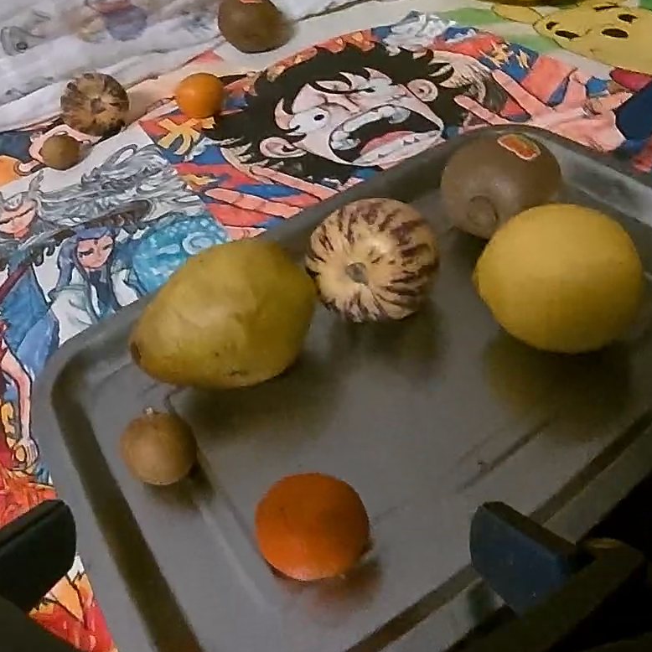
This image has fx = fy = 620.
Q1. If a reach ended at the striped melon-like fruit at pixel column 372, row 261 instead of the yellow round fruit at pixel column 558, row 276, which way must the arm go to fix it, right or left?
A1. right

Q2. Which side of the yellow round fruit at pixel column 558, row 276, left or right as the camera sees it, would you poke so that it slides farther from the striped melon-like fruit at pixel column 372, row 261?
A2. left

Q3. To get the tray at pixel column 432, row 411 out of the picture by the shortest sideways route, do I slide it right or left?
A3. right

